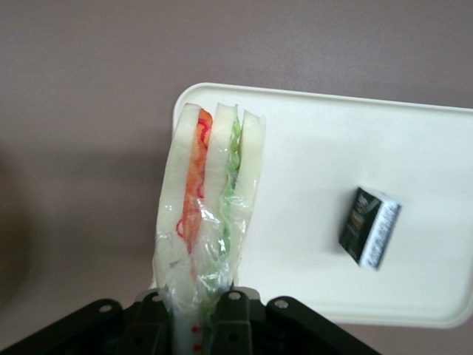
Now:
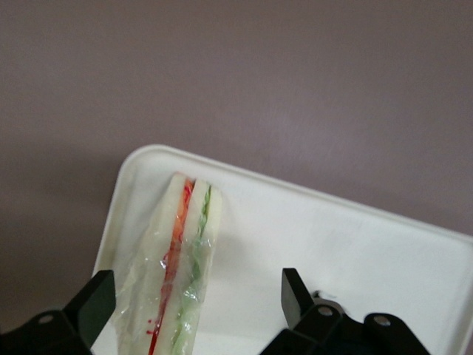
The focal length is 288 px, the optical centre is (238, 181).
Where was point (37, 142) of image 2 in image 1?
[101, 103]
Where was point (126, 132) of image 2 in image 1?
[170, 79]
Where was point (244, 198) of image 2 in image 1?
[281, 116]
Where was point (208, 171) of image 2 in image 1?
[246, 98]
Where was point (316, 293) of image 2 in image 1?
[358, 188]
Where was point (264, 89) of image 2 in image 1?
[282, 11]
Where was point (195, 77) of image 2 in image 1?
[218, 14]
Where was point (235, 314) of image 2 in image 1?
[291, 217]
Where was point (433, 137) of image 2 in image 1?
[454, 19]
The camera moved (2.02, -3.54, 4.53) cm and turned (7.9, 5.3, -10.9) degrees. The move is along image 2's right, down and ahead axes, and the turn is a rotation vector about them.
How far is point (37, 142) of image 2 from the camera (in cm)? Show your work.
Match in image 1: (101, 103)
Lens distortion: small
Corrected for the turn = (101, 103) rotated by (-7.9, -5.3, 10.9) degrees = (86, 114)
Parallax in x = 86 - 37 = 49 px
Pixels from centre = 86 - 238 = -152 px
Depth = (focal length * move right - pixels from centre * move ahead) / parallax = (288 * 2.02 - (-152) * 4.53) / 49 = (581.76 - (-688.56)) / 49 = 1270.32 / 49 = 25.9 cm
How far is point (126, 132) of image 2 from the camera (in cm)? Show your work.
Match in image 1: (170, 79)
Lens distortion: small
Corrected for the turn = (170, 79) rotated by (-7.9, -5.3, 10.9) degrees = (161, 107)
Parallax in x = 161 - 126 = 35 px
Pixels from centre = 161 - 238 = -77 px
Depth = (focal length * move right - pixels from centre * move ahead) / parallax = (288 * 2.02 - (-77) * 4.53) / 35 = (581.76 - (-348.81)) / 35 = 930.57 / 35 = 26.6 cm
